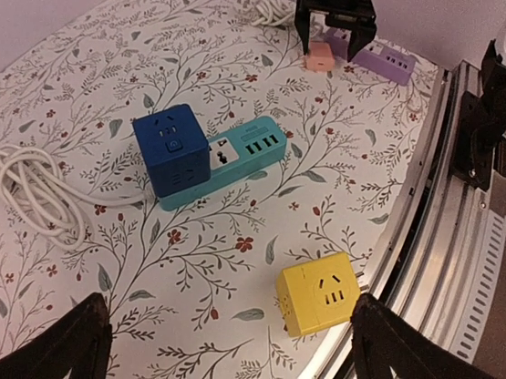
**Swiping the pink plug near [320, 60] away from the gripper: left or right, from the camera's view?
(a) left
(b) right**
b

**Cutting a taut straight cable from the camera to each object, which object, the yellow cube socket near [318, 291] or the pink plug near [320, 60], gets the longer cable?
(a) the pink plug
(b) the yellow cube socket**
a

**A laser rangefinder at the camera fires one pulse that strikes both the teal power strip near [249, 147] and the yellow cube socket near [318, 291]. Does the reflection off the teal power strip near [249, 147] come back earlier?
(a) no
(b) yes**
a

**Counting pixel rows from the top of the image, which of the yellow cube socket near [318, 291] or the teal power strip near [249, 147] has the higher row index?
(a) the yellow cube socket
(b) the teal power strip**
a

